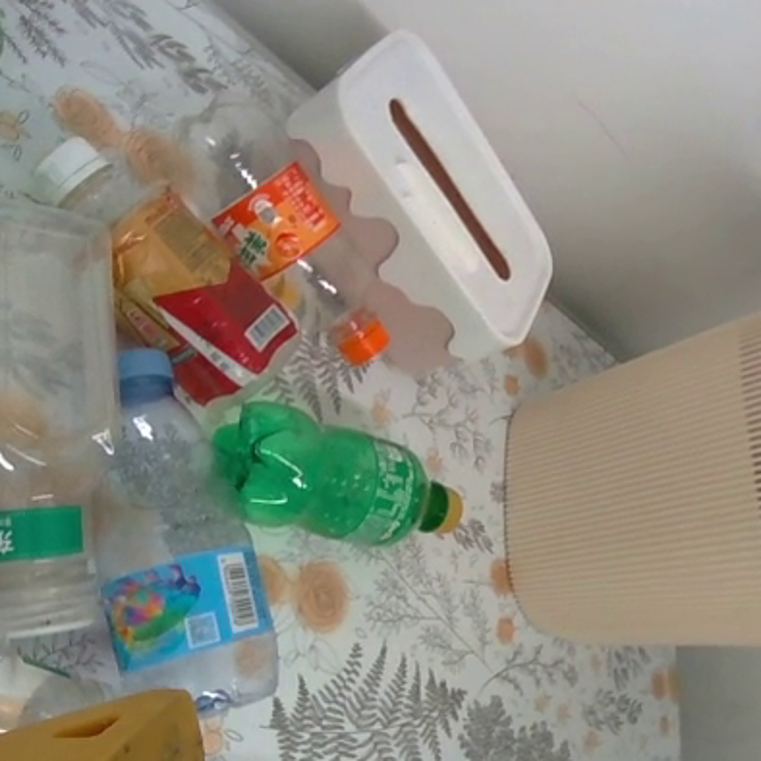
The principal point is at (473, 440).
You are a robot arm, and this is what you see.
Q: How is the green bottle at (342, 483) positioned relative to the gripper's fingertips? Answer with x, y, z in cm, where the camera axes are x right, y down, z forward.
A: (-6.9, -1.3, 29.5)
